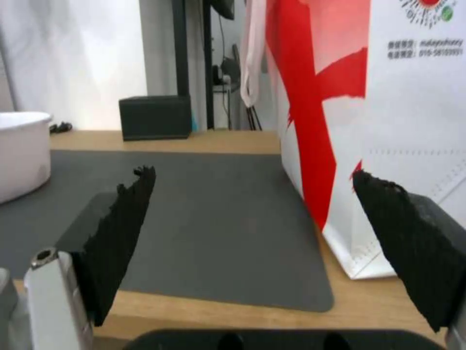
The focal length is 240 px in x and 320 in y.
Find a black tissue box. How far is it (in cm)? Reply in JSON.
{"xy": [149, 117], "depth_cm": 72.0}
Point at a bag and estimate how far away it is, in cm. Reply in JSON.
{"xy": [368, 74], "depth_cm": 19.7}
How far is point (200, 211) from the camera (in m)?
0.353
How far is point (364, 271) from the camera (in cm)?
22.9
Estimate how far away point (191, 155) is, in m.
0.579
